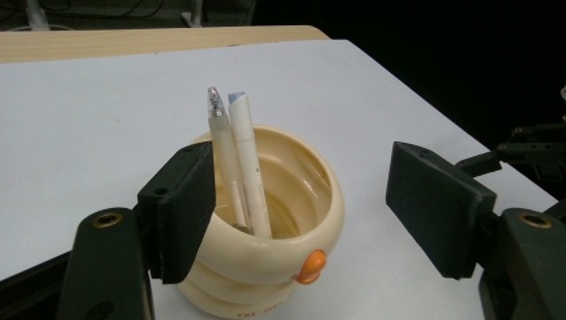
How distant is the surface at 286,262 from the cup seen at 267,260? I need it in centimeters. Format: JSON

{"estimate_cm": 0.9}

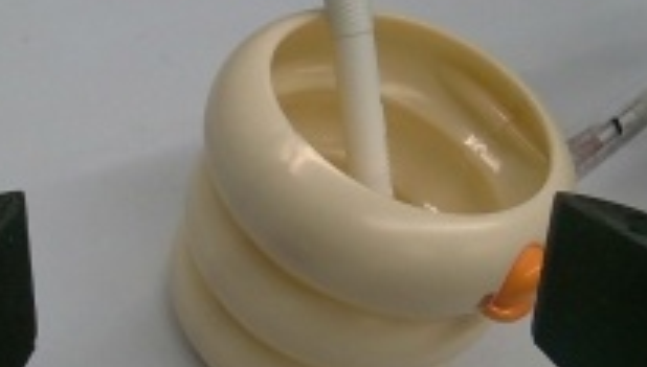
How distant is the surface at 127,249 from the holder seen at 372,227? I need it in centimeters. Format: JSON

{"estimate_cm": 12.0}

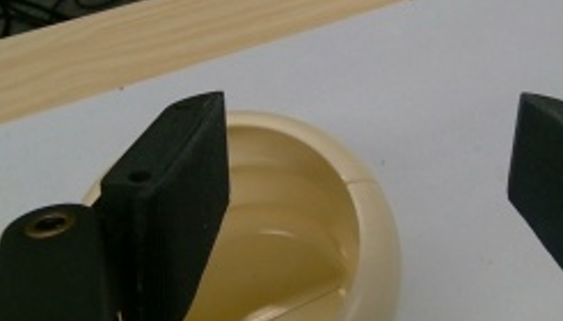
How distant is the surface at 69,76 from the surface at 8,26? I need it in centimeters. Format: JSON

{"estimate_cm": 120.1}

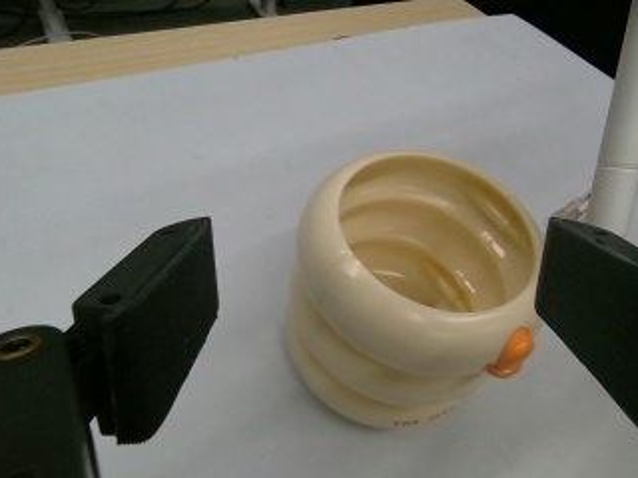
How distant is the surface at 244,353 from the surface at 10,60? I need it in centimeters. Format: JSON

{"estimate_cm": 34.3}

